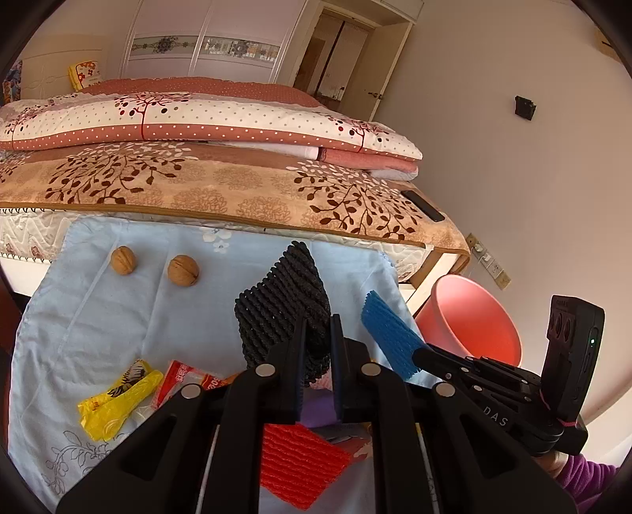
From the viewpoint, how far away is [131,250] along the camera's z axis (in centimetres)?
25.4

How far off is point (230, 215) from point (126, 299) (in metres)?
0.25

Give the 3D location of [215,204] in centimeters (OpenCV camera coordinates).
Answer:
(-18.4, -10.2, 40.5)

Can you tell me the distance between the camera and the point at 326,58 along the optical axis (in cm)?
256.7

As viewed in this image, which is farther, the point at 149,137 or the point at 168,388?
the point at 149,137

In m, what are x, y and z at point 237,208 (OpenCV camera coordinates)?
(-0.145, -0.096, 0.423)

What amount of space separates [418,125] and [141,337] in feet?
7.51

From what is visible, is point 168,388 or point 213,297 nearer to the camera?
point 168,388

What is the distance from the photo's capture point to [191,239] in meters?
0.30

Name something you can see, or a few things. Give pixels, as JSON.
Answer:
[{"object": "black foam net", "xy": [283, 301]}, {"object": "light-blue cloth", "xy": [99, 316]}, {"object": "red foam net", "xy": [296, 463]}]

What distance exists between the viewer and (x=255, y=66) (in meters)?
1.80

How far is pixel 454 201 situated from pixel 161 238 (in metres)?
1.74

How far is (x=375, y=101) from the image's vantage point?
7.207 feet

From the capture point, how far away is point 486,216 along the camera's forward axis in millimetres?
1250

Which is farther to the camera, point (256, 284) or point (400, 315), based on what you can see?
point (400, 315)

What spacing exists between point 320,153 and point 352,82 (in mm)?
2979

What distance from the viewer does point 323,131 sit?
1.935ft

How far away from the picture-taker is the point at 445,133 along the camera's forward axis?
151.1cm
